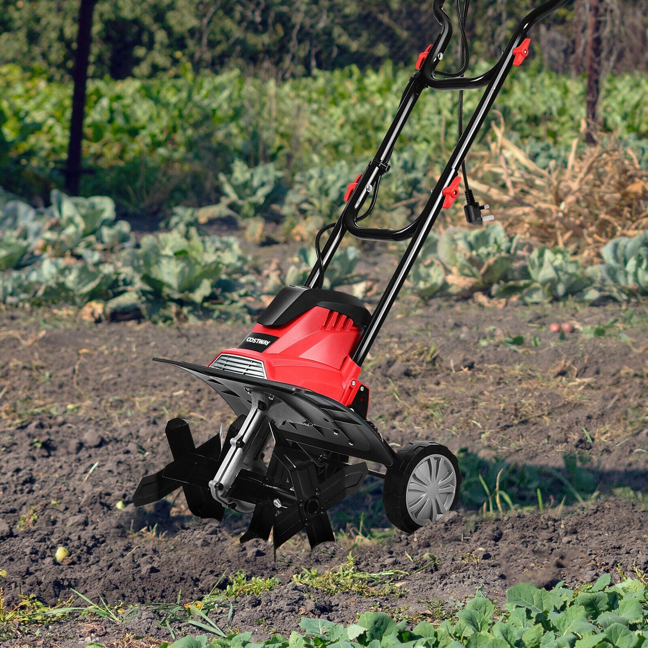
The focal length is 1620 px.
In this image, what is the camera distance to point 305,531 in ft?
18.3

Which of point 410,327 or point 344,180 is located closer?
point 410,327

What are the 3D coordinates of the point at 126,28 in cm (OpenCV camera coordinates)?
(-463, -690, 3778)

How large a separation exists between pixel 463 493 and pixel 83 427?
1.96 metres

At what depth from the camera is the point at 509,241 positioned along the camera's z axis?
10250 mm

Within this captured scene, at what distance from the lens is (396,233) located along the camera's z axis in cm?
479

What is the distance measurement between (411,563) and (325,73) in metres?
19.8

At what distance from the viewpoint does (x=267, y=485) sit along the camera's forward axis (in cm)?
448

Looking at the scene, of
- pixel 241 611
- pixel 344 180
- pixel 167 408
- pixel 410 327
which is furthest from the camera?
pixel 344 180

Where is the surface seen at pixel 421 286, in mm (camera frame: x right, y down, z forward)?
(592, -226, 9820)

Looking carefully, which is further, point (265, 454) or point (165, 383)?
point (165, 383)

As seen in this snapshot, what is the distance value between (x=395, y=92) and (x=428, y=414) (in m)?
12.6

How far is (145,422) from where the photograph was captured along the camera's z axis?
278 inches

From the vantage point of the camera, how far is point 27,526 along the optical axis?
18.1 feet

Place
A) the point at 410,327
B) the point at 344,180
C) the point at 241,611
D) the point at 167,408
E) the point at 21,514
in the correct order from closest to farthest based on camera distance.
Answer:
the point at 241,611
the point at 21,514
the point at 167,408
the point at 410,327
the point at 344,180

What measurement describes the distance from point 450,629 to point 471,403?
129 inches

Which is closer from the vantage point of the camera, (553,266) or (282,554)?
(282,554)

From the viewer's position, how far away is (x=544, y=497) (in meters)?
5.72

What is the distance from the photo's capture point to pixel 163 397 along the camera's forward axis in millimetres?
7562

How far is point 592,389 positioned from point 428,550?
2.27 m

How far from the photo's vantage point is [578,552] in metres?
5.01

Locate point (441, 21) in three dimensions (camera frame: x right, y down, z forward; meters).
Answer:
(0.40, -1.03, 5.51)

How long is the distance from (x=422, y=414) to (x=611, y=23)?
61.2 feet
